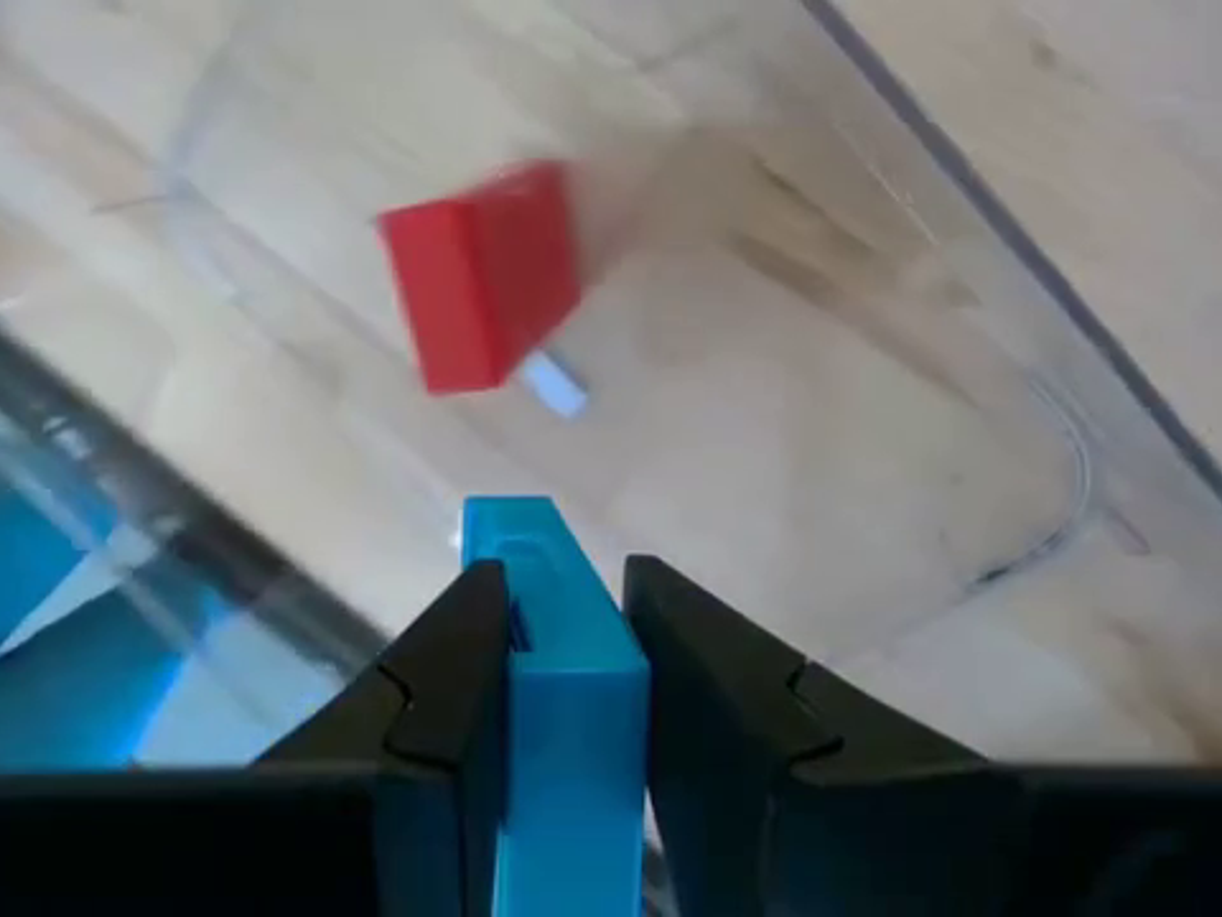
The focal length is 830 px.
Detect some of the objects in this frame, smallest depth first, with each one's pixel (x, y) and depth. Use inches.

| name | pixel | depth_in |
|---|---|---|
| red block | [484, 273] | 5.7 |
| small light blue piece | [540, 370] | 8.5 |

